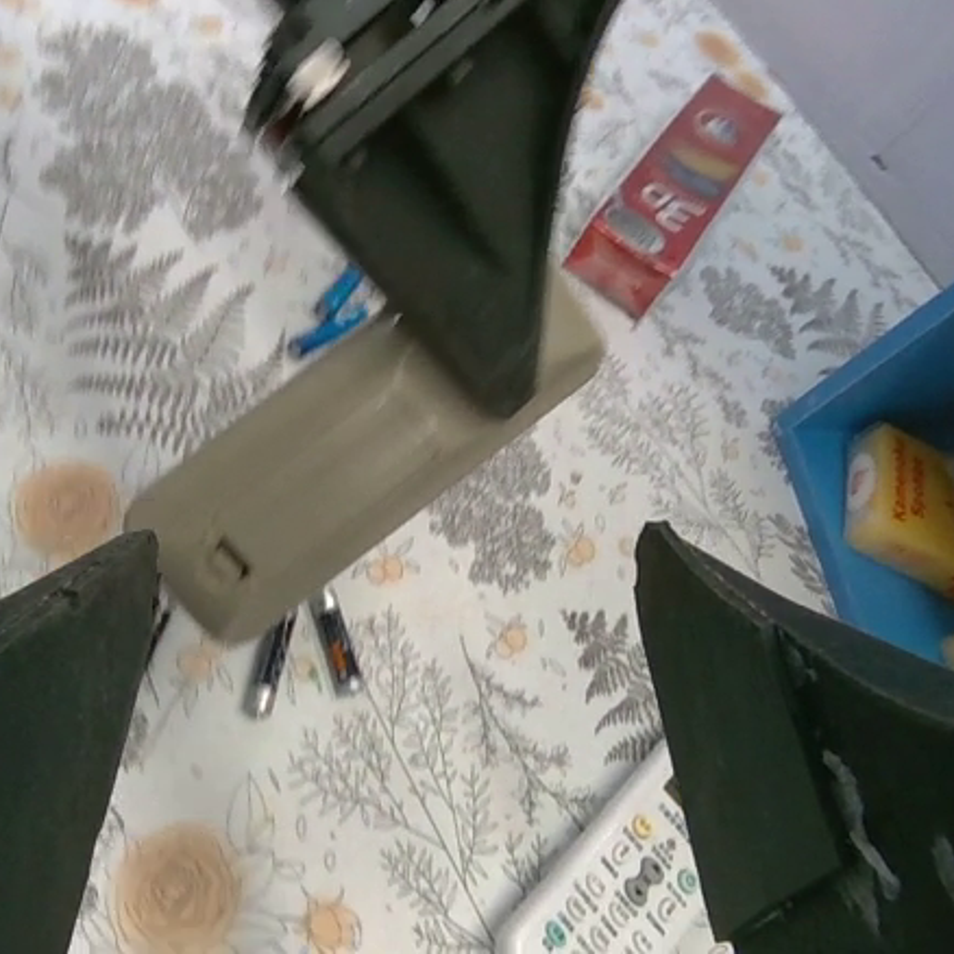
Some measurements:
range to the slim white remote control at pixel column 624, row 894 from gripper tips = 23.2 centimeters
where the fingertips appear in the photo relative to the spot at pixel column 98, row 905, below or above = above
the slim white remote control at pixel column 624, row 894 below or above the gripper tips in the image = below
